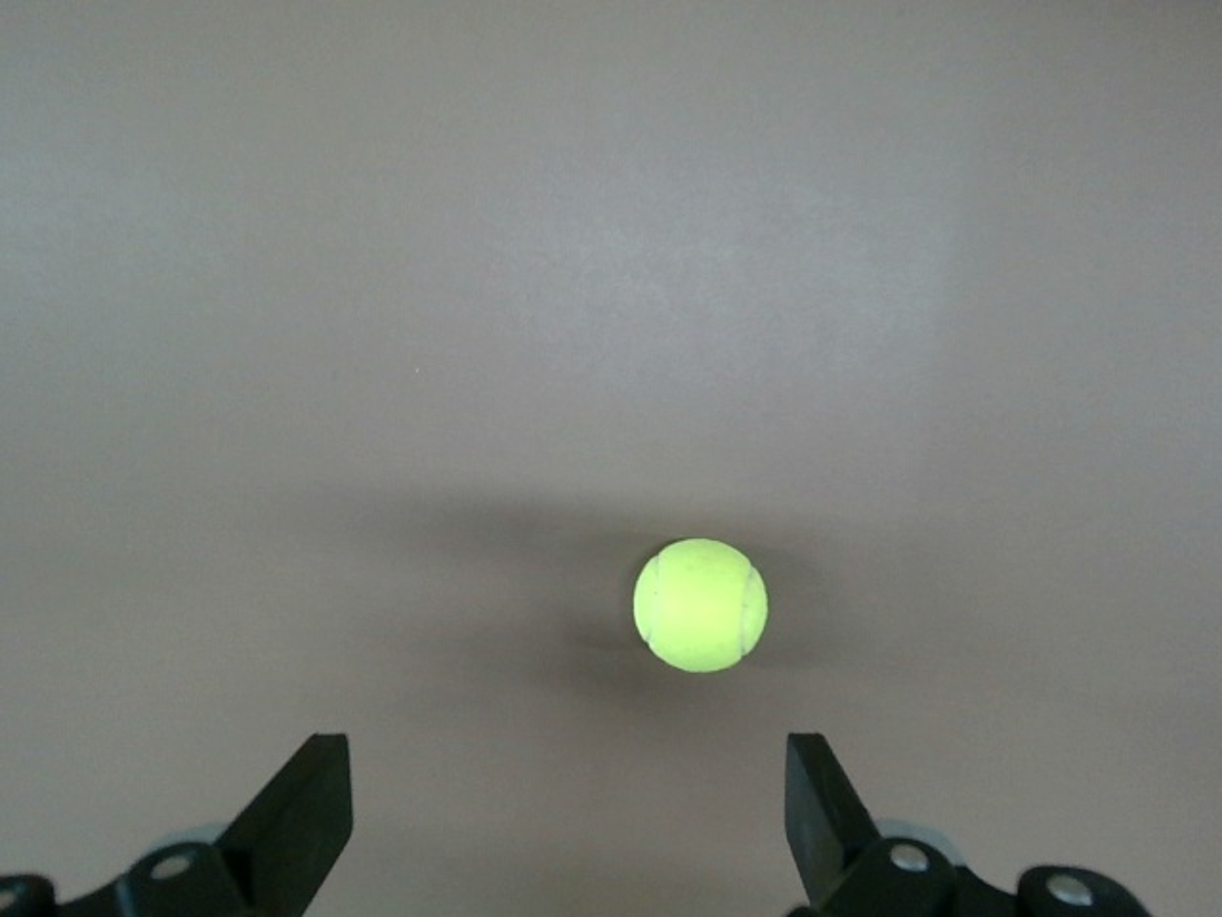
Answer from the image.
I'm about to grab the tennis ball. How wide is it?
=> 64mm
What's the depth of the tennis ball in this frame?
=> 352mm
